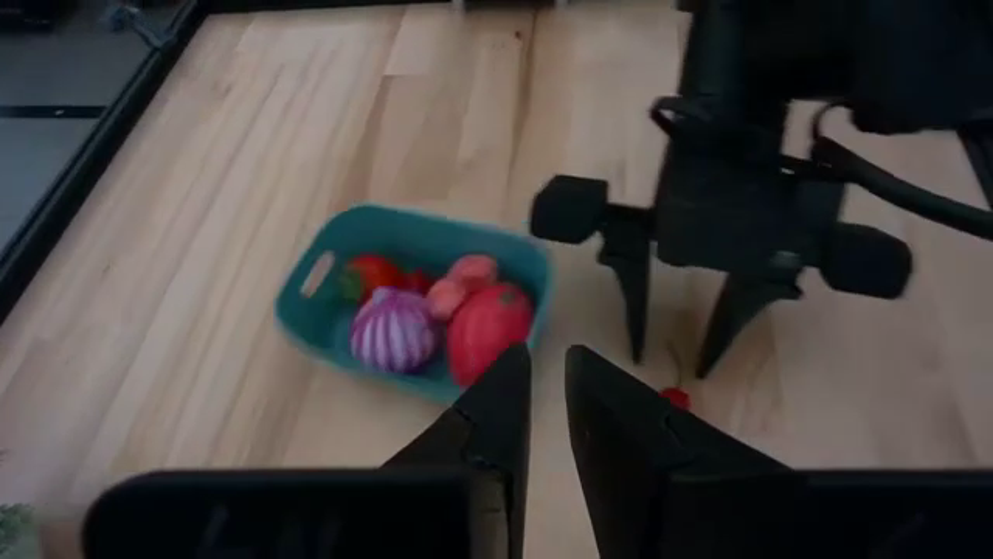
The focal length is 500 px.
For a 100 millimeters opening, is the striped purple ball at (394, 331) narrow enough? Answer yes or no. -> Yes
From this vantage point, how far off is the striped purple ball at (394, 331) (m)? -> About 0.303 meters
